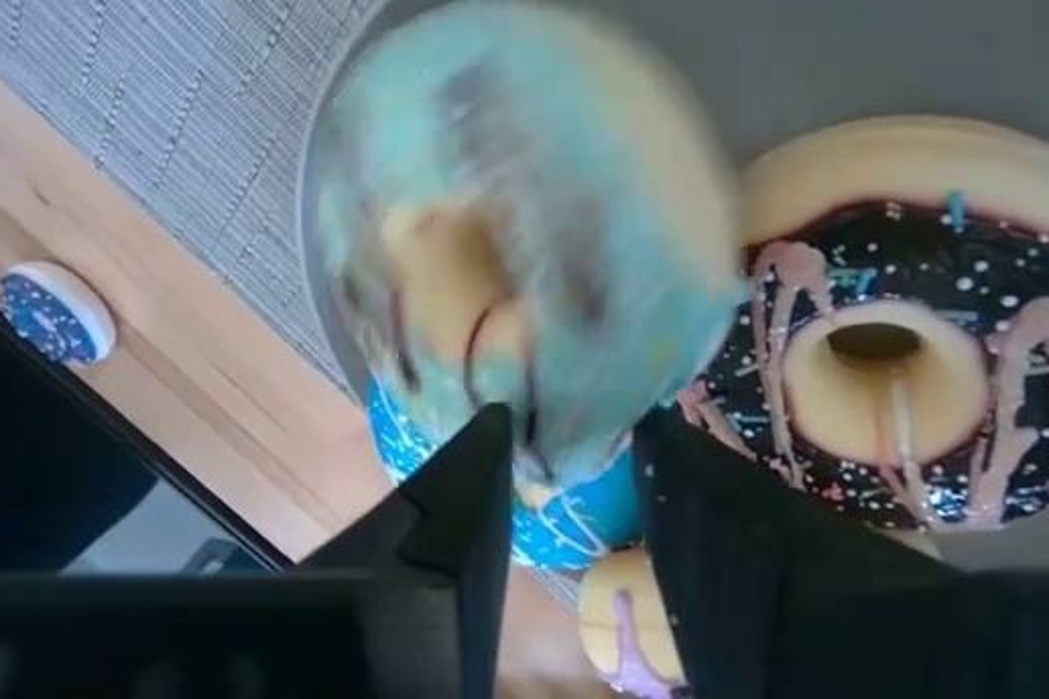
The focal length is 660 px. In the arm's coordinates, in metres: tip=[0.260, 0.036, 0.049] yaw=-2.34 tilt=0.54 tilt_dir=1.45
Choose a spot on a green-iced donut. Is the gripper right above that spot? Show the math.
Green-iced donut: pixel (513, 273)
Where the gripper would land: (579, 449)
Error right in the image ≈ -0.014 m
Error up in the image ≈ 0.028 m
Image right, in the arm's axes = (cos(yaw), sin(yaw)) = (cos(-2.34), sin(-2.34)) = (-0.696, -0.718)
Image up, in the arm's axes = (-sin(yaw), cos(yaw)) = (0.718, -0.696)
Move = error right × image right + error up × image up = -0.014 × (-0.696, -0.718) + 0.028 × (0.718, -0.696) = (0.030, -0.009) m
Target = tip + move = (0.260, 0.036) + (0.030, -0.009) = (0.290, 0.027) m
Distance to move = √(0.030² + (-0.009)²) = 0.031 m
Lined up (within 0.02 m)? 0.031 ≥ 0.02, so no
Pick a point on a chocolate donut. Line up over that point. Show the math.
Chocolate donut: pixel (889, 374)
Where the gripper would land: (579, 449)
Error right in the image ≈ 0.044 m
Error up in the image ≈ 0.008 m
Image right, in the arm's axes = (cos(yaw), sin(yaw)) = (cos(-2.34), sin(-2.34)) = (-0.696, -0.718)
Image up, in the arm's axes = (-sin(yaw), cos(yaw)) = (0.718, -0.696)
Move = error right × image right + error up × image up = 0.044 × (-0.696, -0.718) + 0.008 × (0.718, -0.696) = (-0.025, -0.037) m
Target = tip + move = (0.260, 0.036) + (-0.025, -0.037) = (0.235, -0.001) m
Distance to move = √((-0.025)² + (-0.037)²) = 0.045 m
Already lined up (within 0.02 m)? 0.045 ≥ 0.02, so no
